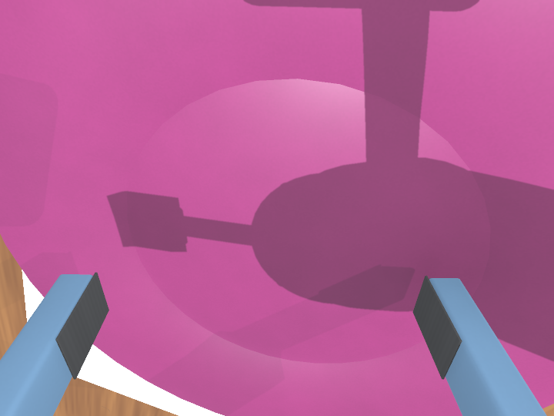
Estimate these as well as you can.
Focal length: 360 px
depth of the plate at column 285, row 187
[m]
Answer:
Approximately 0.125 m.
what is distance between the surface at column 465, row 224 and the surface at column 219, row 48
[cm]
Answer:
Straight line: 9.6 cm.
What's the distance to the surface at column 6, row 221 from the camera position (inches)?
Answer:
I'd estimate 5.7 in.
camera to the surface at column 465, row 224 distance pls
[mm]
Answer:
Depth: 120 mm.
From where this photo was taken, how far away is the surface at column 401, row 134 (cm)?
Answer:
Estimated at 10.7 cm.
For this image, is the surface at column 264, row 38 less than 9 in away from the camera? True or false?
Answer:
true
